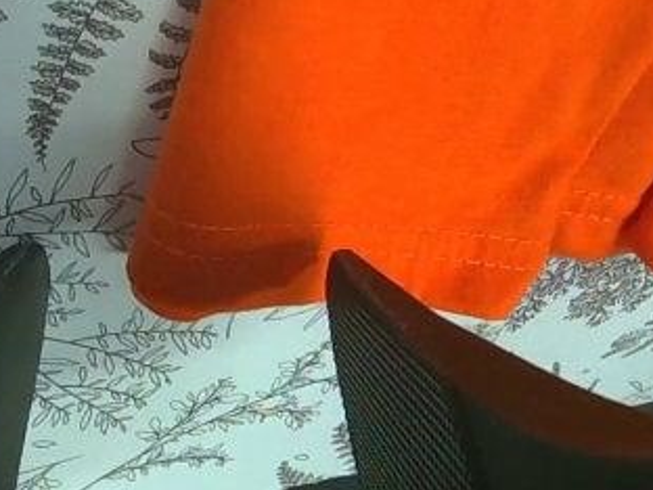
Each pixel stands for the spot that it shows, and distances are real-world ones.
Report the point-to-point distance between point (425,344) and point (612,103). 0.095 m.
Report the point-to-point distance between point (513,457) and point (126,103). 0.088 m.
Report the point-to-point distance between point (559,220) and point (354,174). 0.060 m.
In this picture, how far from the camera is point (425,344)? 0.100 m.
